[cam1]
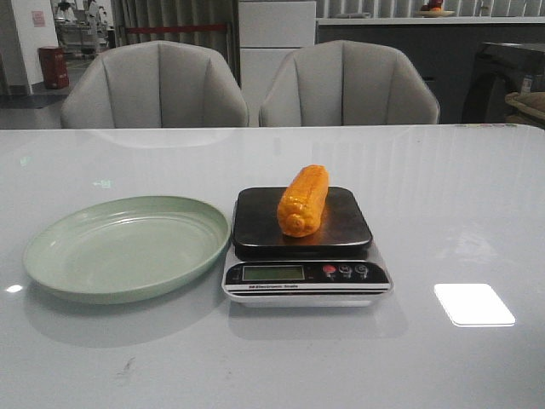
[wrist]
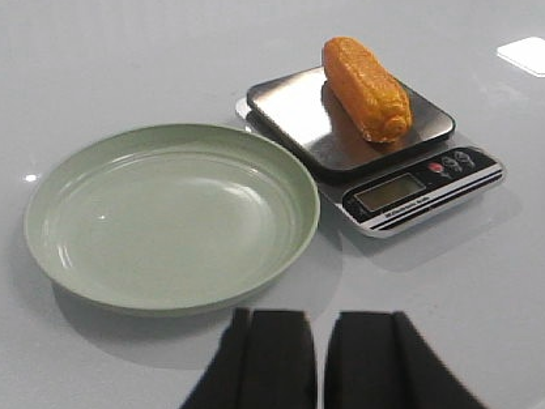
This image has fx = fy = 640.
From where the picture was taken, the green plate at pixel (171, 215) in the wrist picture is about 471 millimeters away.
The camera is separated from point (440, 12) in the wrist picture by 785 millimeters.
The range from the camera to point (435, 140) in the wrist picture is 505 millimeters.
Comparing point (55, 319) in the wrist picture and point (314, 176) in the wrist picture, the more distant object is point (314, 176) in the wrist picture.
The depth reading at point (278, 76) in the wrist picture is 652 millimeters.
